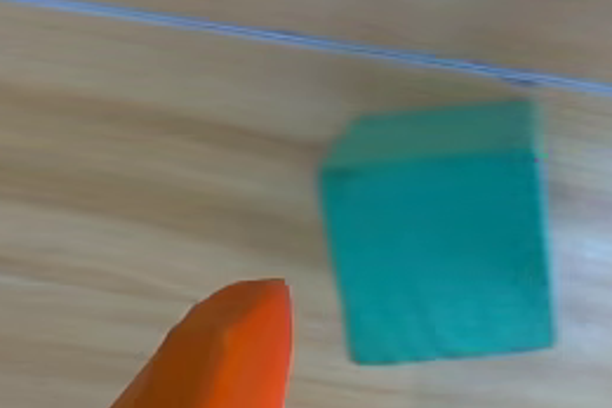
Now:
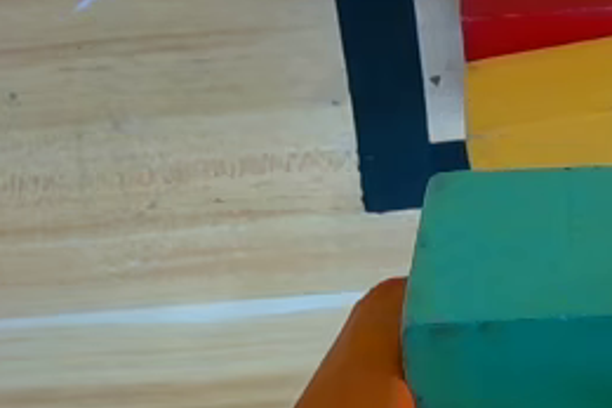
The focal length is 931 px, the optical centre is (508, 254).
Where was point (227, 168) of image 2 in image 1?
out of view
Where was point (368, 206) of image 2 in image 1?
out of view
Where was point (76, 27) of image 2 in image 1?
out of view
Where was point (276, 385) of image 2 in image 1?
out of view
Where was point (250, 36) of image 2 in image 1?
out of view
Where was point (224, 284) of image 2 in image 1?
out of view
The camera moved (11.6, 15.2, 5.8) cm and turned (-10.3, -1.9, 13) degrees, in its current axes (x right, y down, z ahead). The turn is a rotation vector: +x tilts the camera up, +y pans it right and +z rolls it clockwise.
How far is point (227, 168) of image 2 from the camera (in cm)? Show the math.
Match in image 1: out of view, so can't triangulate
Estimated depth ~ 25.8 cm
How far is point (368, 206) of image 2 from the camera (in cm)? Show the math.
Match in image 1: out of view, so can't triangulate
Estimated depth ~ 26.6 cm
